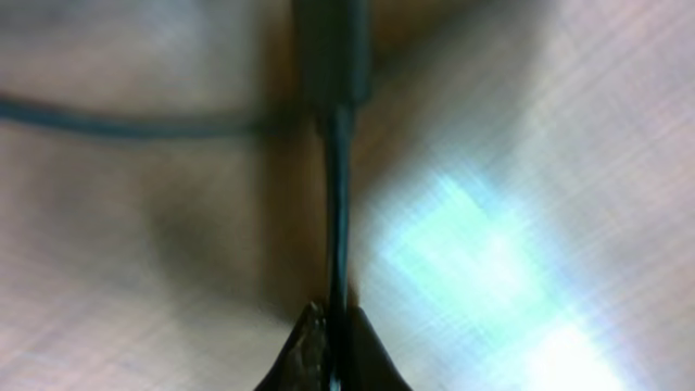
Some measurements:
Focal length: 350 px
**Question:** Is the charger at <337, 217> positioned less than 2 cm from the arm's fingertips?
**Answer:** no

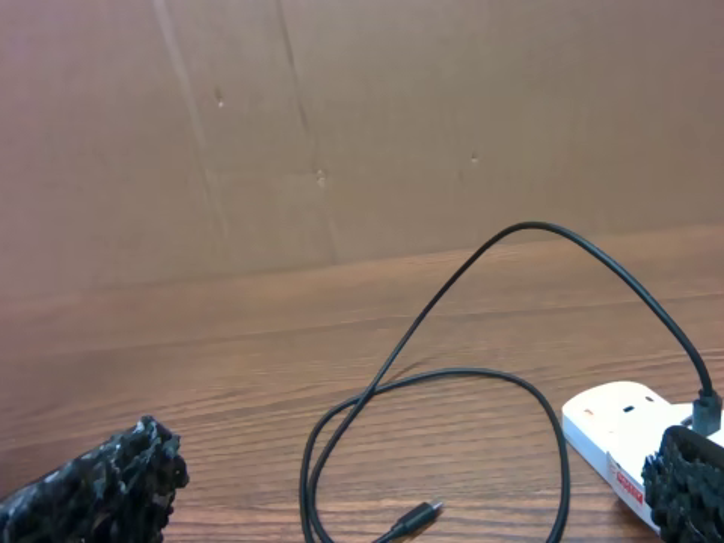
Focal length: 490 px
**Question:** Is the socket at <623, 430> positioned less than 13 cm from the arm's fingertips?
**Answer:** no

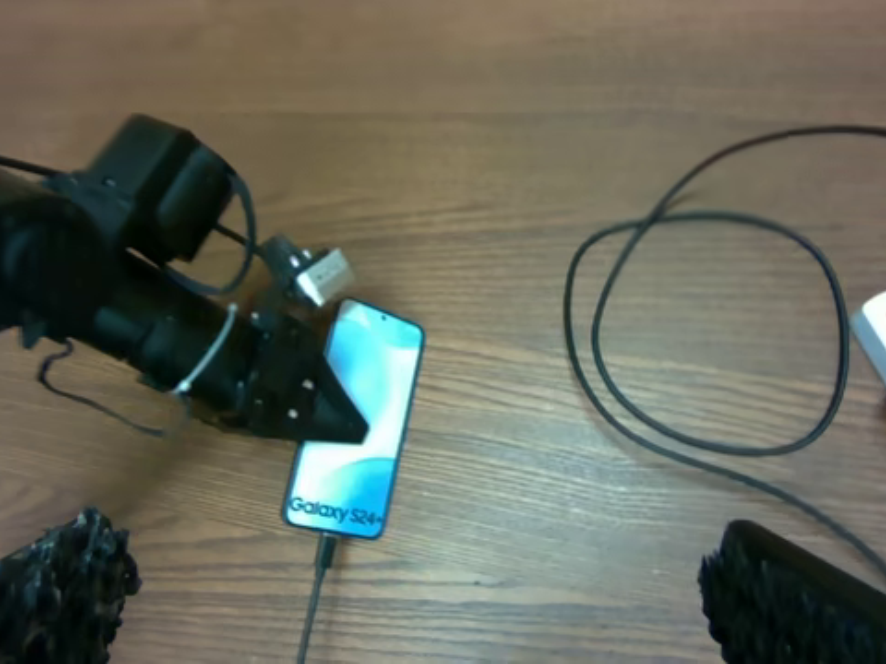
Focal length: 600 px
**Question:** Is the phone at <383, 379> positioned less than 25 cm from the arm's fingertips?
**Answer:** no

